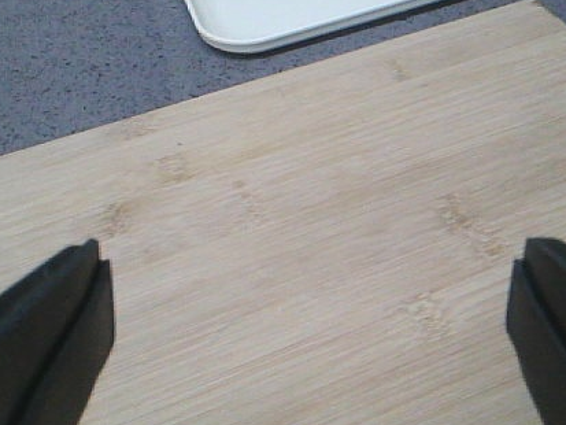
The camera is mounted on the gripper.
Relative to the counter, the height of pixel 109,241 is 0.015 m.
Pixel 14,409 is 0.160 m above the counter.
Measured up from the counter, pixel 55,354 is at 0.155 m.
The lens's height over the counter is 0.236 m.
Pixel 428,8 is 0.000 m above the counter.
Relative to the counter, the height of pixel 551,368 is 0.139 m.
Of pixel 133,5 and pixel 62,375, pixel 62,375 is higher.
